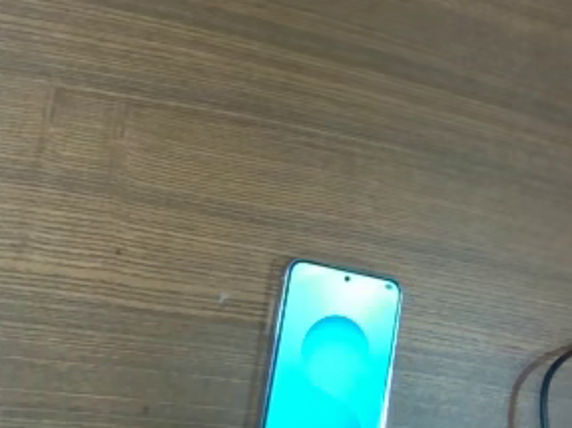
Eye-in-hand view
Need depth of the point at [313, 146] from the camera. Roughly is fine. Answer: 37cm.
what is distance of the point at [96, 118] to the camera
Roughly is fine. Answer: 32cm.
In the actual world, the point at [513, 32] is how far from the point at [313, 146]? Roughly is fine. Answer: 17cm.
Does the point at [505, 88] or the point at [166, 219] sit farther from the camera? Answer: The point at [505, 88].
